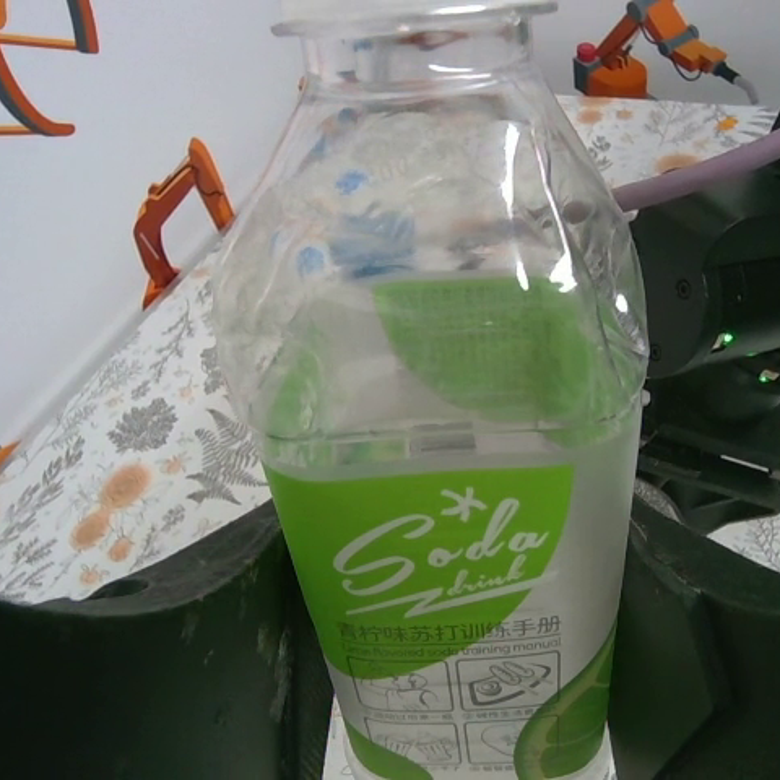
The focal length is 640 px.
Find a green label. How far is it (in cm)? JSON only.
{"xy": [421, 559], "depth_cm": 8.3}
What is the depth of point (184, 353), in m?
0.60
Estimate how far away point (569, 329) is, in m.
0.08
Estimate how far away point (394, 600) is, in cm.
8.7
